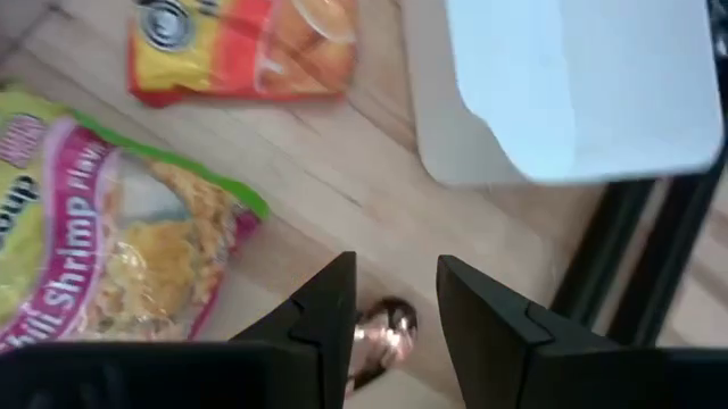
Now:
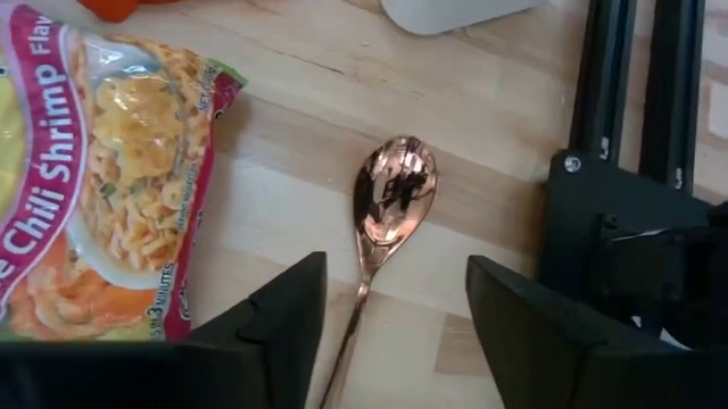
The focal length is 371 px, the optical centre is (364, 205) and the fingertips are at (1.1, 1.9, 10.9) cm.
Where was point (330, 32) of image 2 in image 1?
[362, 163]
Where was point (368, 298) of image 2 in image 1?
out of view
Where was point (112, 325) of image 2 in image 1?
out of view
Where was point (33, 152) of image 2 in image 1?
[44, 277]
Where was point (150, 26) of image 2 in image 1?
[191, 118]
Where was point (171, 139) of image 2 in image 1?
[180, 284]
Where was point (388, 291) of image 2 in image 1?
out of view
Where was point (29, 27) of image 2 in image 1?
[74, 160]
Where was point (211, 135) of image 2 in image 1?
[218, 283]
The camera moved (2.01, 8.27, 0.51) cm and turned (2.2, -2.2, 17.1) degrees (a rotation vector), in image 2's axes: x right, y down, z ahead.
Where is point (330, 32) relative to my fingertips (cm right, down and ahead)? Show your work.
Match in image 1: (362, 163)
Lens distortion: small
With the camera's turn undone = (362, 163) rotated by (-2.2, 2.2, -17.1) degrees = (366, 177)
Parallax in y = 177 - 32 = 145 px
Pixels from centre = 177 - 205 = -28 px
Depth = (focal length · move down - pixels from centre · move ahead) / parallax = (371 · 8.27 - (-28) · 0.51) / 145 = (3068.17 - (-14.28)) / 145 = 3082.45 / 145 = 21.3 cm
Right of the camera = (x - centre x) · depth / focal length = (330 - 364) · 21.3 / 371 = -2.0 cm
Down from the camera = (y - centre y) · depth / focal length = (32 - 205) · 21.3 / 371 = -9.9 cm
Offset = (right, down, depth) - fingertips = (-2.0, -9.9, 21.3) - (1.1, 1.9, 10.9) = (-3.1, -11.8, 10.4) cm
Would the fingertips close on that exact spot? no
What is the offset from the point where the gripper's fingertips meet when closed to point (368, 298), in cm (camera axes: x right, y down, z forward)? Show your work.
Match in image 1: out of view, so can't triangulate
Depth by eye ≈ 18.9 cm
Right of the camera = (x - centre x) · depth / focal length = (368 - 364) · 18.9 / 371 = 0.2 cm
Down from the camera = (y - centre y) · depth / focal length = (298 - 205) · 18.9 / 371 = 4.7 cm
Offset = (right, down, depth) - fingertips = (0.2, 4.7, 18.9) - (1.1, 1.9, 10.9) = (-0.9, 2.8, 8.0) cm
Would the fingertips close on that exact spot? no
